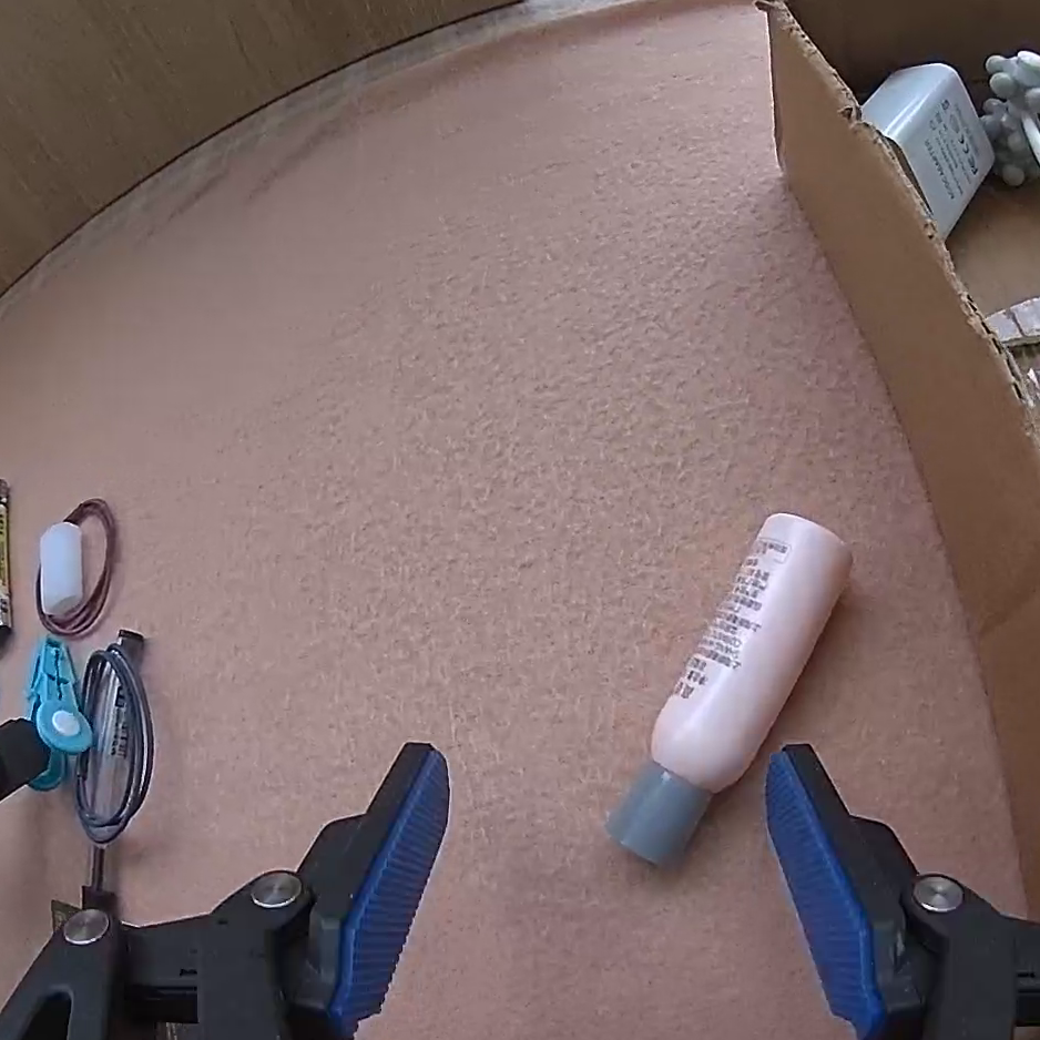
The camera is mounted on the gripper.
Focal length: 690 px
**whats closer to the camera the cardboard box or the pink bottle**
the cardboard box

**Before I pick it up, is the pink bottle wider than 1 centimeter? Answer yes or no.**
yes

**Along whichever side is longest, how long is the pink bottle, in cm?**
7.2 centimeters

